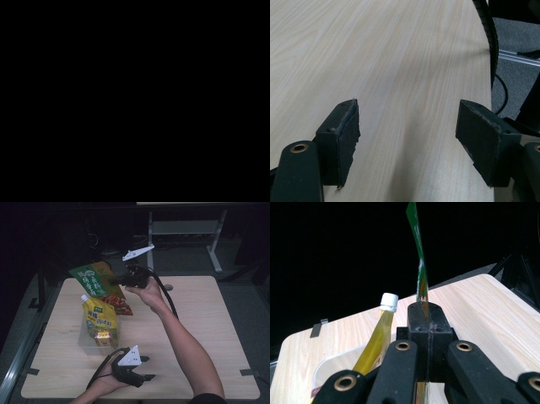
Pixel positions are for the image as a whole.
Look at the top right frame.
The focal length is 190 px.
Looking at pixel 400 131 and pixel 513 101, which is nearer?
pixel 400 131

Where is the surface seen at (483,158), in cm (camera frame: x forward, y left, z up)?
(8.4, -3.4, -2.5)

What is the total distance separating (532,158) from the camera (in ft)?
0.212

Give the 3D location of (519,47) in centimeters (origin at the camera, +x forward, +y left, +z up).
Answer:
(135.2, -80.3, 37.2)

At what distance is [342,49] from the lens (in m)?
0.229

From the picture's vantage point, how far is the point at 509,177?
7.7 centimetres

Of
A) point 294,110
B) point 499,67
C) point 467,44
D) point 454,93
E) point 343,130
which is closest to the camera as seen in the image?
point 343,130

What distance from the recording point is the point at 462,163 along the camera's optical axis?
0.159 m

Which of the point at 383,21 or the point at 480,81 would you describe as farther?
the point at 383,21

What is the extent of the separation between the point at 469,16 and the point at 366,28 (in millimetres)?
162

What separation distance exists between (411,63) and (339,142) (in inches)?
6.68

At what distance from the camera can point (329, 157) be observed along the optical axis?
0.228 feet

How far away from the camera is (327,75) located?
20.3 cm

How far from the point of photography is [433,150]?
0.163m

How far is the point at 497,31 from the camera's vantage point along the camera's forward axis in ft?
4.761

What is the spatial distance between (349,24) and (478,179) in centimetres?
24.9

